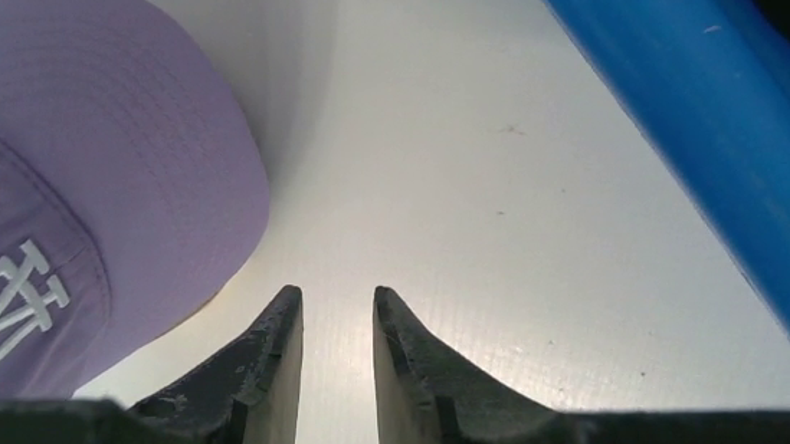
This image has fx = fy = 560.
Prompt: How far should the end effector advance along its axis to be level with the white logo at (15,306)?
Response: 10 mm

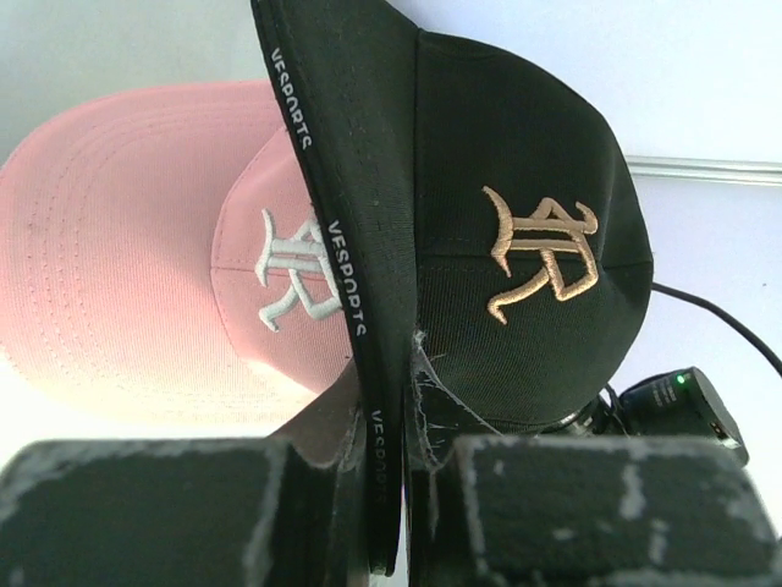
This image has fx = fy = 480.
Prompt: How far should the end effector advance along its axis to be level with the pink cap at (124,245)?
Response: 28 mm

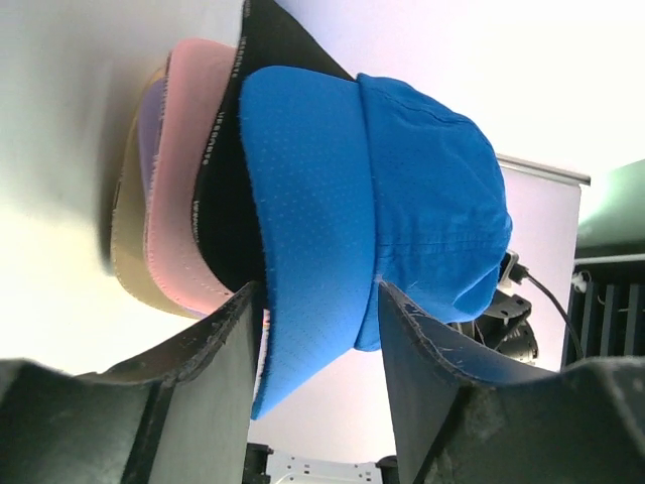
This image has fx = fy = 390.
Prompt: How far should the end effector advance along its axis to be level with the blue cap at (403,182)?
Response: 49 mm

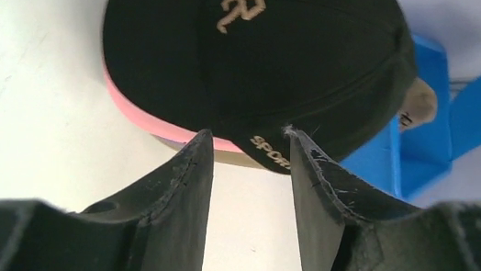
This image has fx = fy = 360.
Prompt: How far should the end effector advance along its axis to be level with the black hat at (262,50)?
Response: 99 mm

